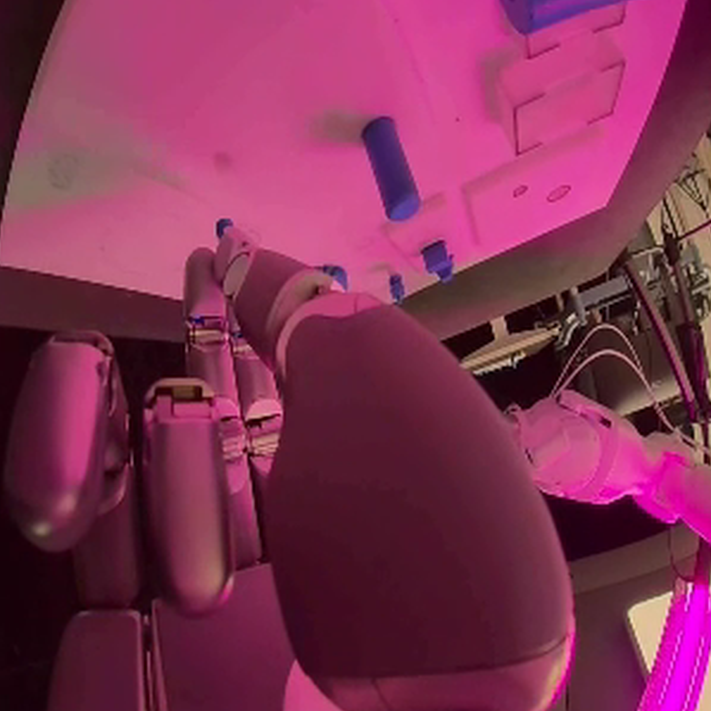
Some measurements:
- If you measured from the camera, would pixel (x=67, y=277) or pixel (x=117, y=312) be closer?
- pixel (x=67, y=277)
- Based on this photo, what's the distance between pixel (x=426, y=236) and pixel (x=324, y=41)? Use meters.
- 0.179 m
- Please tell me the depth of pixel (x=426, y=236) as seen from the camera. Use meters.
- 0.263 m
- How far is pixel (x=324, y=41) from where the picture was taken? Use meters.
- 0.100 m
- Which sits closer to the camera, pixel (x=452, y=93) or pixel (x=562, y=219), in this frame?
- pixel (x=452, y=93)
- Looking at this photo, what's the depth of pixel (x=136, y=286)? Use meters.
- 0.198 m
